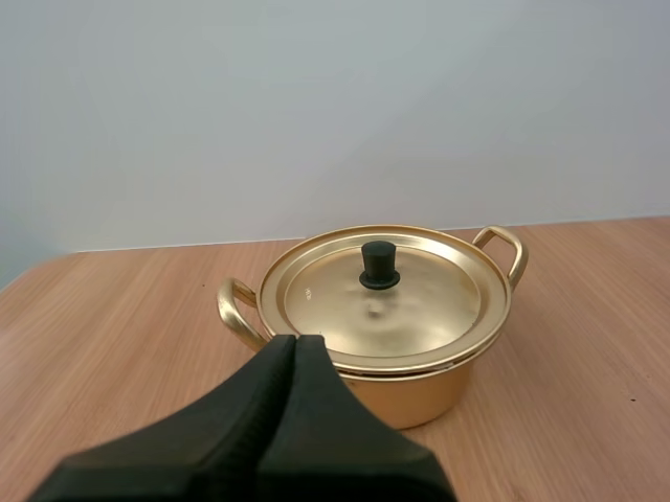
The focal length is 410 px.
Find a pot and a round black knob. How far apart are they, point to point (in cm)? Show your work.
Pot: at (408, 303), depth ≈ 25.5 cm
Round black knob: at (380, 276), depth ≈ 27.0 cm
Offset across the image ≈ 2.3 cm
Depth offset = 27.0 − 25.5 = 1.5 cm
Total distance = √(offset across the image² + depth offset²) = √(2.3² + 1.5²) = 2.7 cm
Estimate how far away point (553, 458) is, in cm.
23.7
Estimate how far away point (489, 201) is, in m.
0.490
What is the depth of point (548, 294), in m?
0.379
